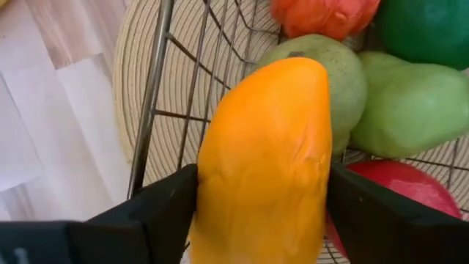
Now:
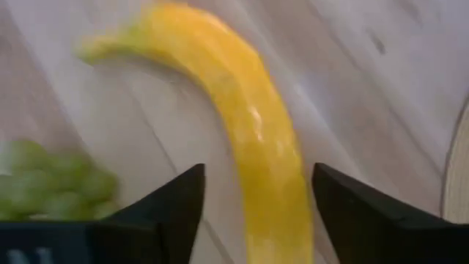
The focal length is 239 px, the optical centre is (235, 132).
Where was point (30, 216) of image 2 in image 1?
out of view
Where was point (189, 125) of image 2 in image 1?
out of view
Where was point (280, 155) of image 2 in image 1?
out of view
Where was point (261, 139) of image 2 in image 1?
out of view
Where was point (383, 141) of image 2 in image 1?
out of view
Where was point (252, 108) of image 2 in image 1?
out of view
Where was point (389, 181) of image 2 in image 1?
[96, 16]
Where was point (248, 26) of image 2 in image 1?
out of view
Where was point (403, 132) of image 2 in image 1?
out of view
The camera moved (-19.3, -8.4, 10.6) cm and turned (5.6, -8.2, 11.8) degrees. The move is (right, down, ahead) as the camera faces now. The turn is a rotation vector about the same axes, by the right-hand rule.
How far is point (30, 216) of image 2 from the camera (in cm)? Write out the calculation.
In image 1: out of view, so can't triangulate
Estimated depth ≈ 10.8 cm
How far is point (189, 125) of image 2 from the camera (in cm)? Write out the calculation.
In image 1: out of view, so can't triangulate
Estimated depth ≈ 14.4 cm
